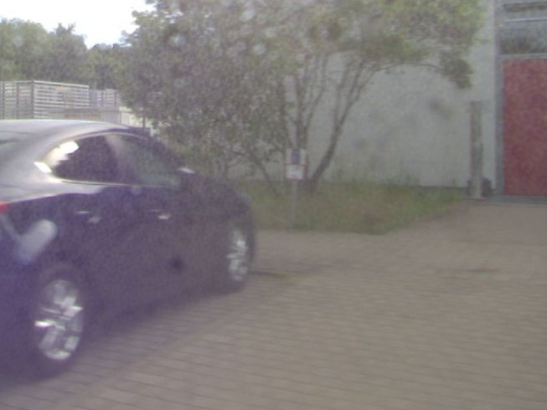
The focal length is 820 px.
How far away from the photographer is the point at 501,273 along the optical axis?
8426mm

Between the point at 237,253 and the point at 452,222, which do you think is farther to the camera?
the point at 452,222

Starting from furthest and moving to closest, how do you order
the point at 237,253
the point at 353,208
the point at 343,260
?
the point at 353,208
the point at 343,260
the point at 237,253

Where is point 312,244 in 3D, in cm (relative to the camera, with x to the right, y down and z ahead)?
(40, 43, 985)

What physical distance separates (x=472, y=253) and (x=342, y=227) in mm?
2142

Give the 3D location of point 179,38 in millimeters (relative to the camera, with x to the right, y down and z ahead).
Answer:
(-1287, -2189, 11133)

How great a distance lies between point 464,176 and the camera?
17474 millimetres

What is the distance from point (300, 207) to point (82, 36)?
68.7 metres

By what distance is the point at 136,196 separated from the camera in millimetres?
5559

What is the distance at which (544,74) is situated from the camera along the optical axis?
16.8 m

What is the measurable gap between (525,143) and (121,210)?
43.0 ft

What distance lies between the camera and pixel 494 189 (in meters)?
17.2

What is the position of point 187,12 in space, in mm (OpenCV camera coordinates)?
(-1360, -2932, 12832)

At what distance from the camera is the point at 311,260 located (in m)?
8.70

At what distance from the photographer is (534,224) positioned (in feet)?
40.4

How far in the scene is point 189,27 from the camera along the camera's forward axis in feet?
35.6

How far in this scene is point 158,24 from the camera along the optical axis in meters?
10.8

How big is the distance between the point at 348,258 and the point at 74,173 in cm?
439

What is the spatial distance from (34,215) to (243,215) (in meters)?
3.19

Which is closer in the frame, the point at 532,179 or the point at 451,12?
the point at 451,12

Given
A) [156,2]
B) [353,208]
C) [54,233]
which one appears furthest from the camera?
[156,2]

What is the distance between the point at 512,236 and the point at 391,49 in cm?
268

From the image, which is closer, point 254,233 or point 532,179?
point 254,233
